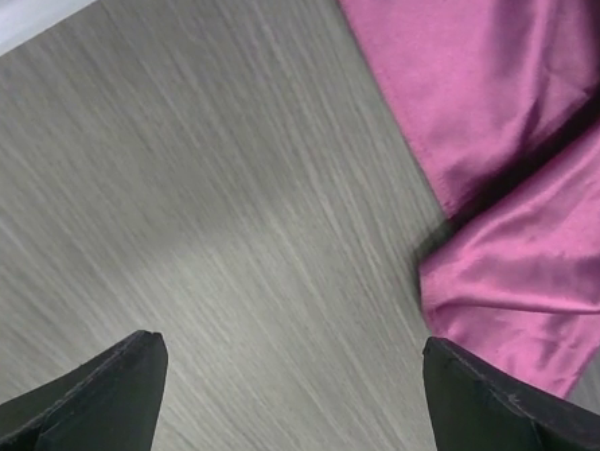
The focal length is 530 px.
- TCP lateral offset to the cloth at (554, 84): Right: 13.9 cm.
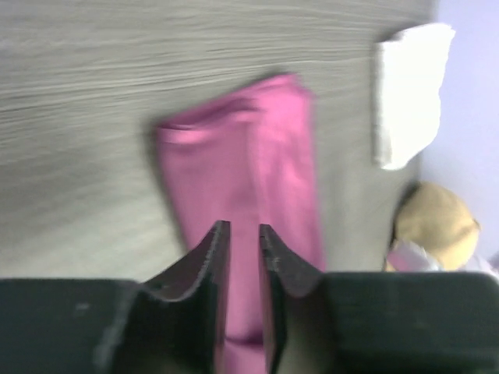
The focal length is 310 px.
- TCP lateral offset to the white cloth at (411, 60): Right: 22.6 cm.
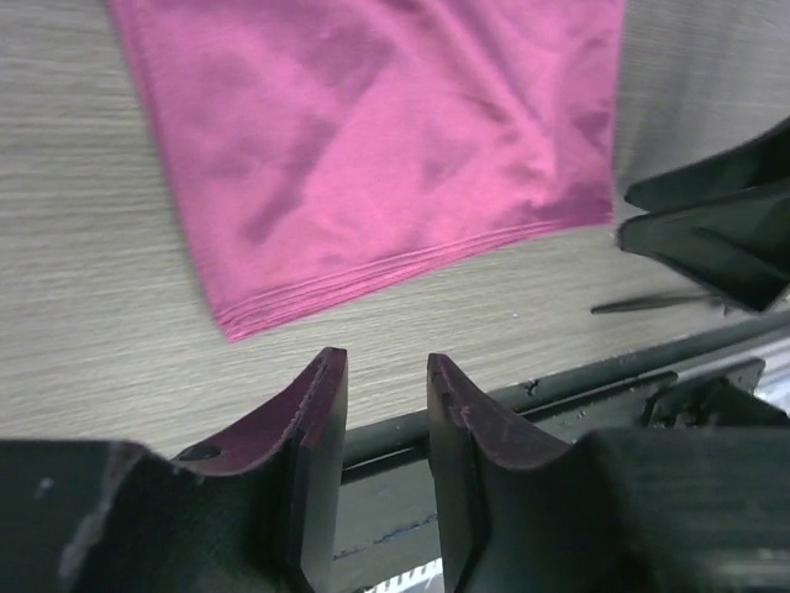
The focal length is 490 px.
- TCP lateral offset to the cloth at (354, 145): Left: 1.5 cm.
